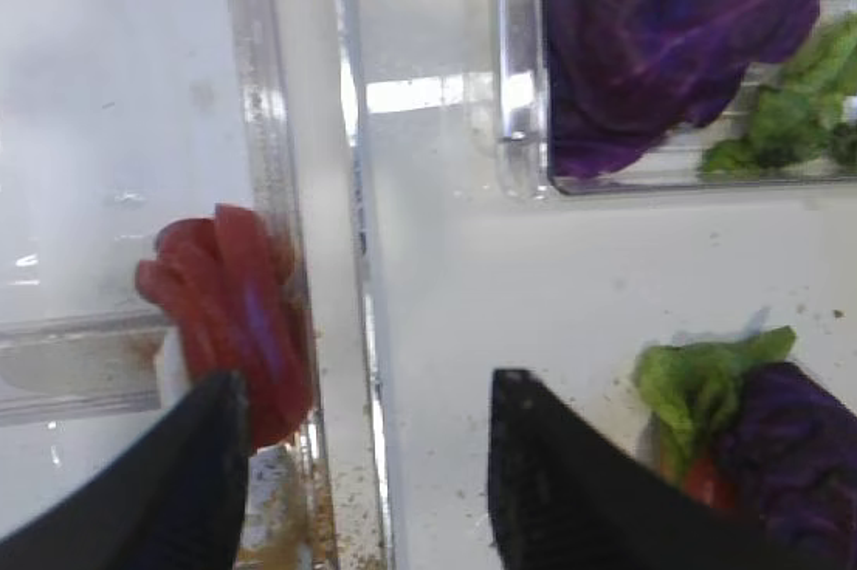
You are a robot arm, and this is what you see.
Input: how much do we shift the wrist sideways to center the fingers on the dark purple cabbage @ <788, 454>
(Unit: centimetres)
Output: That's 14.5 centimetres right.
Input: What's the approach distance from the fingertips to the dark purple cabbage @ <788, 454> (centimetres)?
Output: Still 11.4 centimetres.
